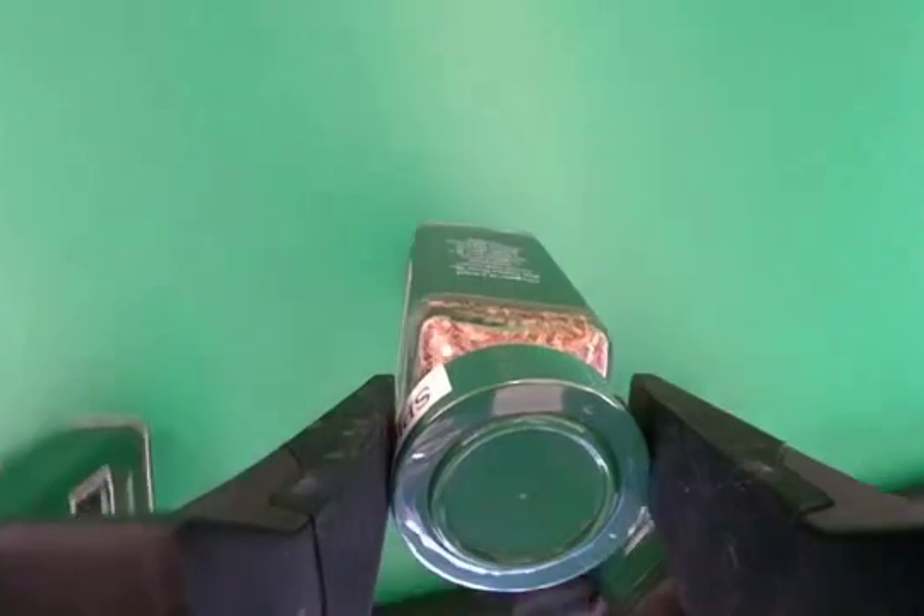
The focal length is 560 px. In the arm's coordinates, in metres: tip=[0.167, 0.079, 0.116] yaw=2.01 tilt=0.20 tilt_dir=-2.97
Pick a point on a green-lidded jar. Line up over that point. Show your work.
Green-lidded jar: at (522, 461)
Where the gripper would land: (523, 403)
Offset right in the picture ≈ -0.004 m
Offset up in the picture ≈ -0.001 m
Picture right, in the arm's axes = (cos(yaw), sin(yaw)) = (cos(2.01), sin(2.01)) = (-0.425, 0.905)
Picture up, in the arm's axes = (-sin(yaw), cos(yaw)) = (-0.905, -0.425)
Move = offset right × picture right + offset up × picture up = -0.004 × (-0.425, 0.905) + (-0.001) × (-0.905, -0.425) = (0.003, -0.003) m
Target = tip + move = (0.167, 0.079) + (0.003, -0.003) = (0.170, 0.076) m
Length of the move = √(0.003² + (-0.003)²) = 0.004 m
Lined up before moving (within 0.02 m)? 0.004 < 0.02, so yes
